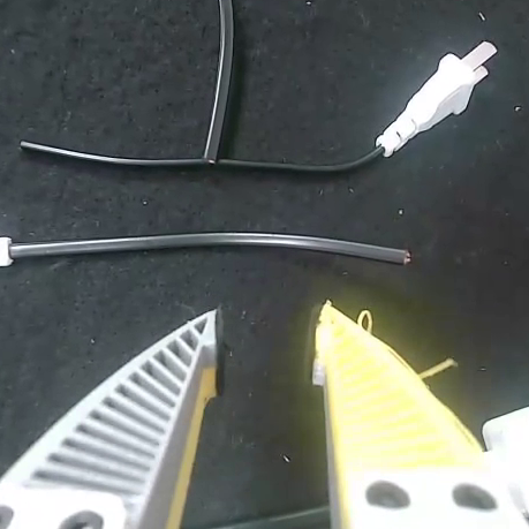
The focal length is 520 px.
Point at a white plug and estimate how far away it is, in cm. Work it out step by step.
Position in the image: (443, 97)
Opposite edges: (404, 144), (487, 42)
Apparent size = √((487 - 404)² + (144 - 42)²) = 132 px
Physical size ≈ 5.1 cm
Depth = focal length · physical size / apparent size = 520 · 5.1 / 132 = 20.1 cm
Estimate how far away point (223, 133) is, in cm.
19.5
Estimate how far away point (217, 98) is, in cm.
19.7
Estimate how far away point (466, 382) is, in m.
0.172
